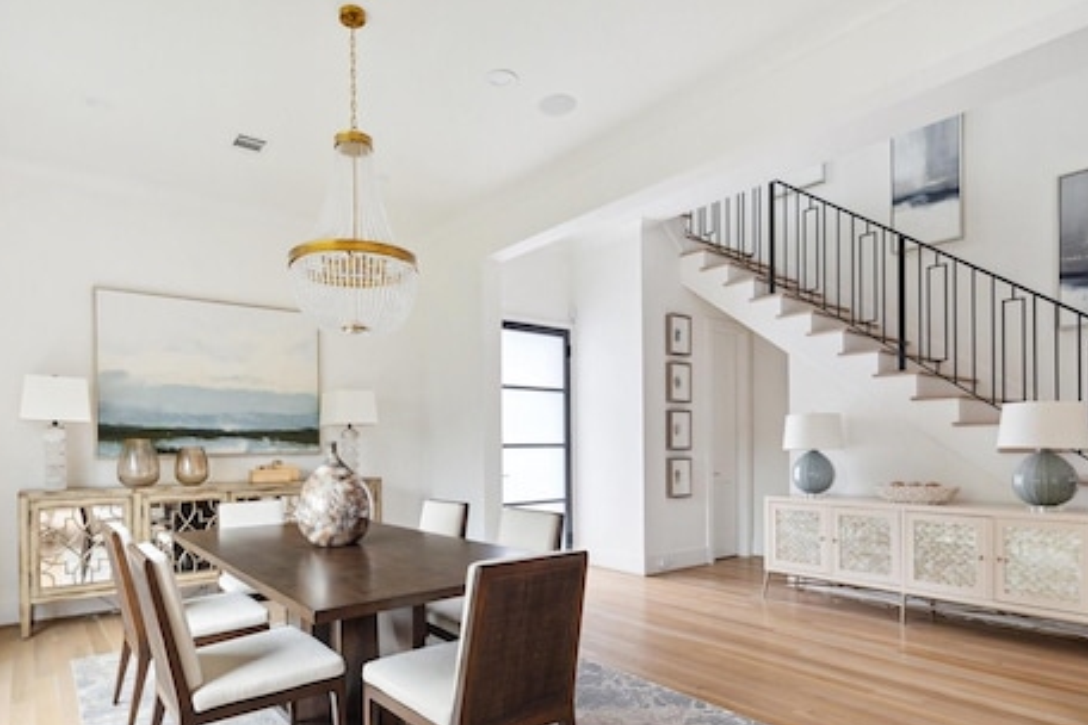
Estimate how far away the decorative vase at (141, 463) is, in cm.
441.4
